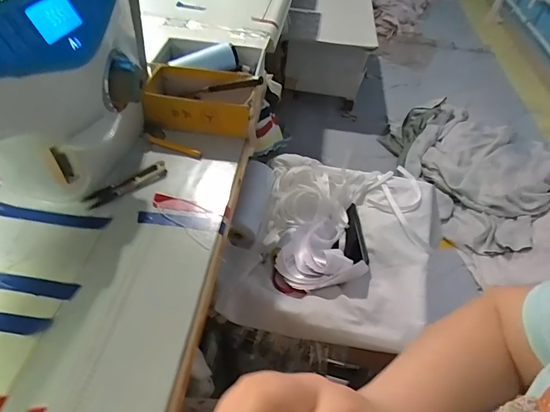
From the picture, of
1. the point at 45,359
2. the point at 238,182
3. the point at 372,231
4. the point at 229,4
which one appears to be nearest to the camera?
the point at 45,359

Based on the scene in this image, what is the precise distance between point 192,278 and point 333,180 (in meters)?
0.481

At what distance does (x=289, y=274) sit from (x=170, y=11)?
77.1cm

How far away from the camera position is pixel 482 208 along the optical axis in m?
1.537

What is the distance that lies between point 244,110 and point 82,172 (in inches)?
8.25

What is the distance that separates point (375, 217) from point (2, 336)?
0.595 metres

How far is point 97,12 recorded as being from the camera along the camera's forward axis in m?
0.378

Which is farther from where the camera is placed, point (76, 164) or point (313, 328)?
point (313, 328)

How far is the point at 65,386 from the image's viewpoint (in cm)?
31.4

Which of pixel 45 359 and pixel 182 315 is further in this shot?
pixel 182 315

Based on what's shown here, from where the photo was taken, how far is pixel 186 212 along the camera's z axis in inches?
17.64

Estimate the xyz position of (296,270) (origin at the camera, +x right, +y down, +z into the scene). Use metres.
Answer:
(0.038, 0.113, 0.701)

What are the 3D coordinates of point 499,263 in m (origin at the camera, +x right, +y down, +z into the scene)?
(0.769, 0.199, 1.375)

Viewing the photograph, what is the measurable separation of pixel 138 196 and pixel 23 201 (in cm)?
12.6

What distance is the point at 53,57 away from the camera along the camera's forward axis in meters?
0.325

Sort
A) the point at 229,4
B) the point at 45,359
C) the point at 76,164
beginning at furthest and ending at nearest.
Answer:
the point at 229,4 > the point at 76,164 > the point at 45,359

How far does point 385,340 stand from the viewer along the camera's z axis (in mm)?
588

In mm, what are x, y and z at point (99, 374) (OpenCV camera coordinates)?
(-143, 138, 328)

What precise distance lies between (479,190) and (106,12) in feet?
5.011

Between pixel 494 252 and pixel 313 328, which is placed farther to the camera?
pixel 494 252

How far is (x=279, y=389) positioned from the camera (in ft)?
0.694

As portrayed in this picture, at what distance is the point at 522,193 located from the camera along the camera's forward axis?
150.0 centimetres

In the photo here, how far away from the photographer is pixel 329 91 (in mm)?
2001
